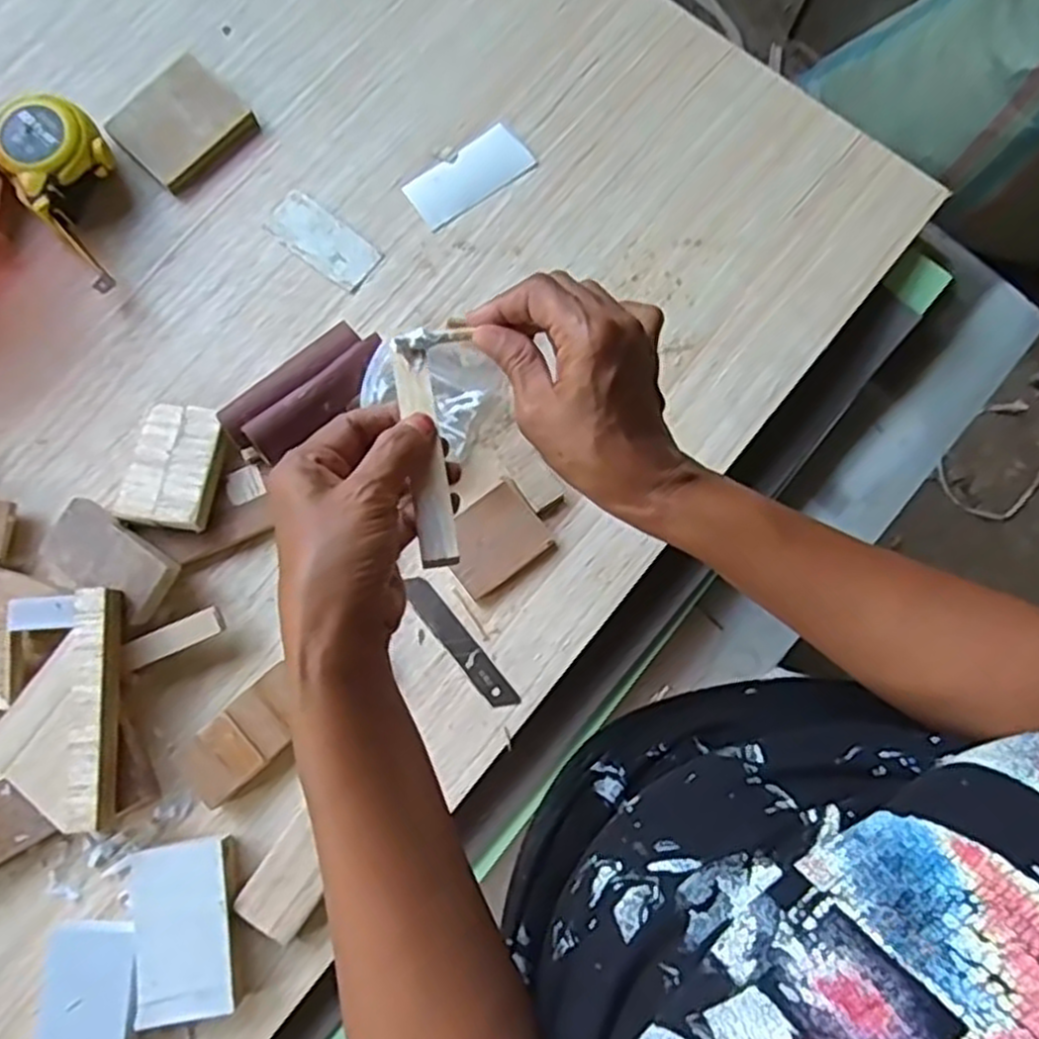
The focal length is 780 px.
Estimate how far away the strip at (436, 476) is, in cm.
34.2
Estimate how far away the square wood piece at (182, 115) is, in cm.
54.4
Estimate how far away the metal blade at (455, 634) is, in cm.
48.9
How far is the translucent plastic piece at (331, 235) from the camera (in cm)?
54.0
